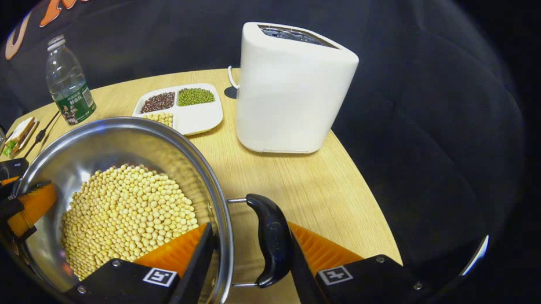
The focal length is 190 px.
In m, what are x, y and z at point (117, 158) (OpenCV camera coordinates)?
(-0.175, 0.010, 0.161)

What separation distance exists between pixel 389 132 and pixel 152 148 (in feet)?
2.096

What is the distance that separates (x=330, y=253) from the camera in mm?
89

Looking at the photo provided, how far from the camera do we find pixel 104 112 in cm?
25.8

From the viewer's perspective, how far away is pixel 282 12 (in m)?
0.382

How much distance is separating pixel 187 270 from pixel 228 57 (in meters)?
0.563

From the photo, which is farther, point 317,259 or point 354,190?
point 354,190

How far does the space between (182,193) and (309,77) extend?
17.5 centimetres

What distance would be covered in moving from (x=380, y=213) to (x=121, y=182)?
313mm

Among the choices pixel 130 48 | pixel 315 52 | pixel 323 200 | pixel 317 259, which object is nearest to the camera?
pixel 317 259

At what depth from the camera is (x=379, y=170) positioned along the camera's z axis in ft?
1.952

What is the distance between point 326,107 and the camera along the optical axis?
0.604 feet

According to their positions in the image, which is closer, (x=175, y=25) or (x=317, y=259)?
(x=317, y=259)

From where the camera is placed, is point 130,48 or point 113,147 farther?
point 130,48

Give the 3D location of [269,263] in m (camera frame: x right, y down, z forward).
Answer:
(0.002, 0.081, 0.098)

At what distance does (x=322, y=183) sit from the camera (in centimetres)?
21.8

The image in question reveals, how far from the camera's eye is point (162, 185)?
0.540ft

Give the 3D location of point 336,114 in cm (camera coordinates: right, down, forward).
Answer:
(7.7, -4.8, 20.1)

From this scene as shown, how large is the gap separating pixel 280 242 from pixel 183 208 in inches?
3.90

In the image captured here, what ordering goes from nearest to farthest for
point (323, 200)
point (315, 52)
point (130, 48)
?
point (315, 52)
point (323, 200)
point (130, 48)

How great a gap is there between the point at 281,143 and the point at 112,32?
0.559 meters

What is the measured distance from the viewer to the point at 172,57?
16.21 inches

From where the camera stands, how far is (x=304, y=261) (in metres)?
0.086
